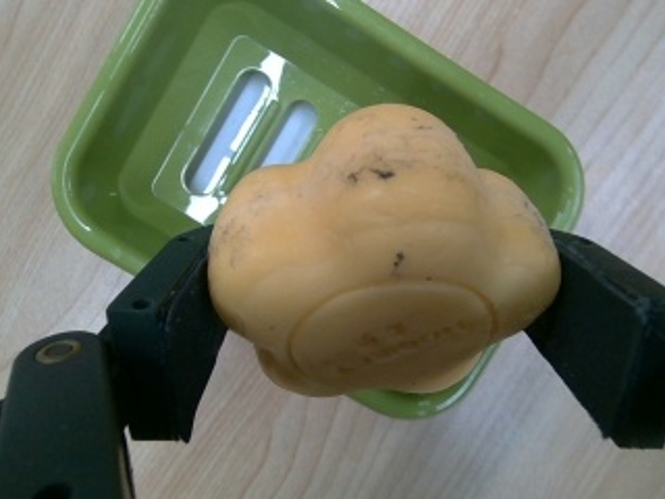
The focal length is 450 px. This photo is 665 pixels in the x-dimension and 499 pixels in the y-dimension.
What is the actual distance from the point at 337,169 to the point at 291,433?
0.414 feet

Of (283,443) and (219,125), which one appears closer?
(219,125)

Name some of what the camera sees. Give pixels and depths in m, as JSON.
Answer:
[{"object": "green dish", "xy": [127, 175], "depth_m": 0.133}, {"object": "yellow soap", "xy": [379, 250], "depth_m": 0.059}]

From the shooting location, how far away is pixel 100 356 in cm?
6.7

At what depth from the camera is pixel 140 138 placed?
132 mm

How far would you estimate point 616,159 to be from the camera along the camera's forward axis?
160mm

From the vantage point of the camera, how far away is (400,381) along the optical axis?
0.261ft

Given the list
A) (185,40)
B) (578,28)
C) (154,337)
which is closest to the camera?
(154,337)

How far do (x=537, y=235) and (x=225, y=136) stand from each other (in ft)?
0.332

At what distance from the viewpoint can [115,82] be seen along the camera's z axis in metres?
0.114

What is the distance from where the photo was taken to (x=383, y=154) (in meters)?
0.061

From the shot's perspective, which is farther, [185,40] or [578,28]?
[578,28]

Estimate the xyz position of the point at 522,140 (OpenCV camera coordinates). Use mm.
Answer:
(52, -30, 124)

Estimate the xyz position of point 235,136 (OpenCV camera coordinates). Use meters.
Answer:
(-0.030, -0.036, 0.142)

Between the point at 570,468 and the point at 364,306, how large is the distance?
15.5cm

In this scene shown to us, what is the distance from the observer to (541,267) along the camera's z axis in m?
0.072

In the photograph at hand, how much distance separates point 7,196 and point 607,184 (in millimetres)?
207

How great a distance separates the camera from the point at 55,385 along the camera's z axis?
0.060m
